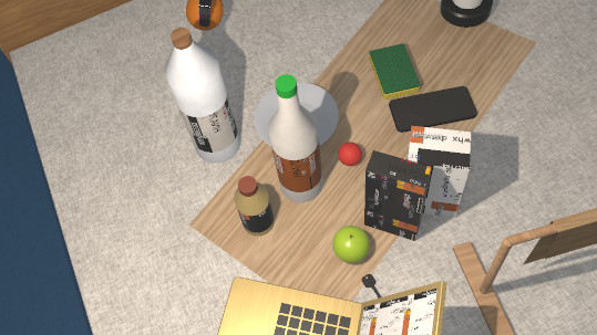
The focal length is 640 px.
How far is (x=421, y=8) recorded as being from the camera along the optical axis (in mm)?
1323

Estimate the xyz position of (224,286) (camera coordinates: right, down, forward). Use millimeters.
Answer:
(-123, 197, 1063)

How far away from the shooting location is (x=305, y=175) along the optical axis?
1.044 meters

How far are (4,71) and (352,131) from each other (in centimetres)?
149.0

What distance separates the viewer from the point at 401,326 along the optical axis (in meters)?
0.901

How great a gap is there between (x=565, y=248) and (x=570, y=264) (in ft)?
0.521

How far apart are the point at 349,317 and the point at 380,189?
0.210 meters

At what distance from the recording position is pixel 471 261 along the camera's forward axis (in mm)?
1043

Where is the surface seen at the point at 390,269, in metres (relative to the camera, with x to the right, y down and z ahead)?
(0.147, 0.164, 1.059)

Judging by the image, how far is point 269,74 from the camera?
4.171 ft

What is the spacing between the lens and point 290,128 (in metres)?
0.943

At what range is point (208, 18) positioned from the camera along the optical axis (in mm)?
1172

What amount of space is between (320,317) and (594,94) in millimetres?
643

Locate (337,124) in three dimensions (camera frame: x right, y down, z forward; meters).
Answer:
(0.070, -0.079, 1.177)

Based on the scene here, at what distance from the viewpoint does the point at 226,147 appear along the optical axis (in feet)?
3.759

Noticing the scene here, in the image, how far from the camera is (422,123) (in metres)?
1.178
